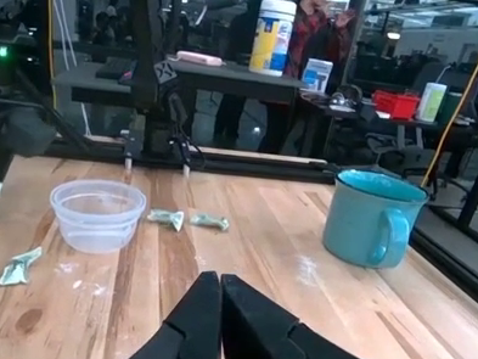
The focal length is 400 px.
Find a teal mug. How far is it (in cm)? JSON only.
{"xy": [372, 217], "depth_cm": 45.6}
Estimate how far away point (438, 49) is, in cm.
341.0
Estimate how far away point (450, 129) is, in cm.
252.0
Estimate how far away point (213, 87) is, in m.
1.230
